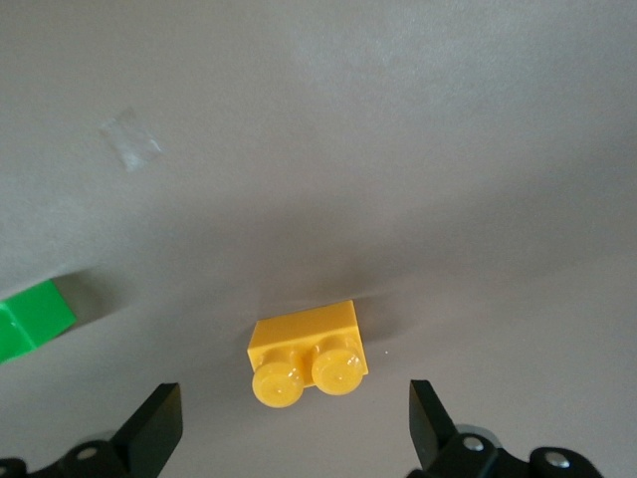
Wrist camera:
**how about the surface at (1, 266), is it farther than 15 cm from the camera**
yep

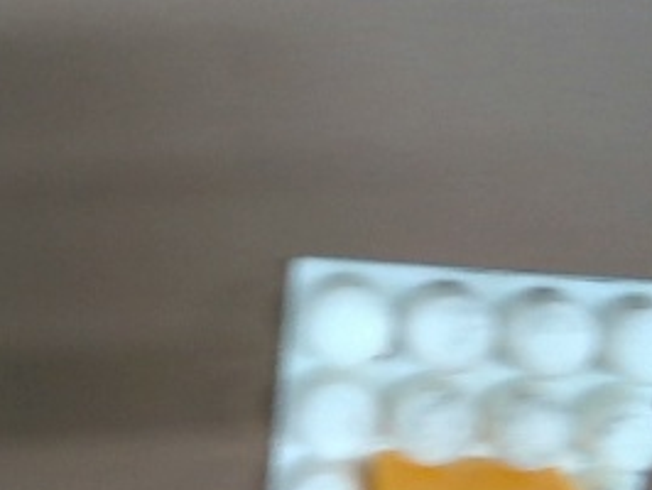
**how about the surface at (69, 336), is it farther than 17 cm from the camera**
yep

